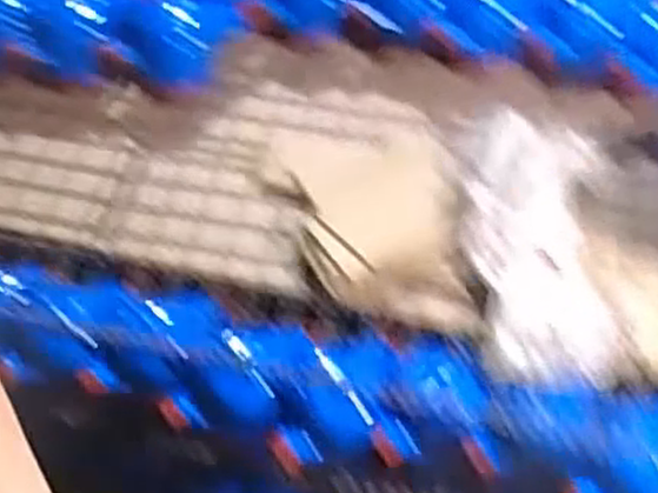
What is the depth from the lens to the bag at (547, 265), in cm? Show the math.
Edge pixels: (518, 113), (538, 383)
Actual span across the view: about 23.9 cm
Apparent span = sqrt((538 - 518)^2 + (383 - 113)^2) = 271 px
Focal length: about 910 px
Depth = focal length * actual span / apparent span = 910 * 23.9 / 271 = 80.3 cm
